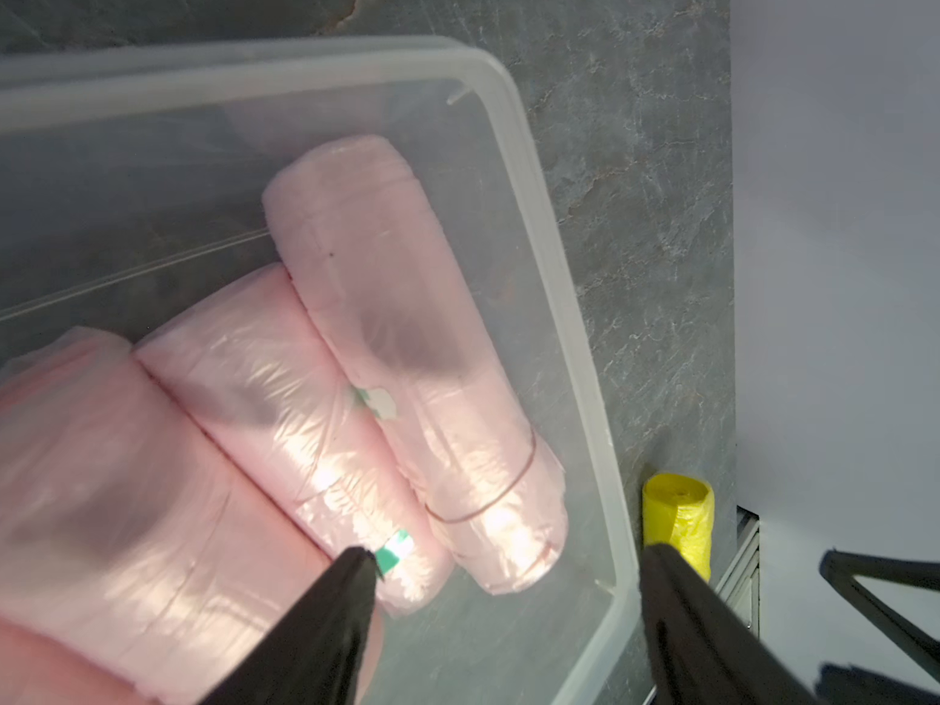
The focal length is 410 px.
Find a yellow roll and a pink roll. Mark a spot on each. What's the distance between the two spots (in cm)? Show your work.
Yellow roll: at (676, 496), depth ≈ 32.3 cm
Pink roll: at (357, 231), depth ≈ 11.7 cm
Offset across the image ≈ 23.2 cm
Depth offset = 32.3 - 11.7 = 20.6 cm
Total distance = sqrt(offset across the image^2 + depth offset^2) = sqrt(23.2^2 + 20.6^2) = 31.0 cm
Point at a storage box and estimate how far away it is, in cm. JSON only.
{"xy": [94, 165], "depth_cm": 11.9}
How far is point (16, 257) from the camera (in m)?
0.111
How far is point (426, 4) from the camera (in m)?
0.178
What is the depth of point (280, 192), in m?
0.116
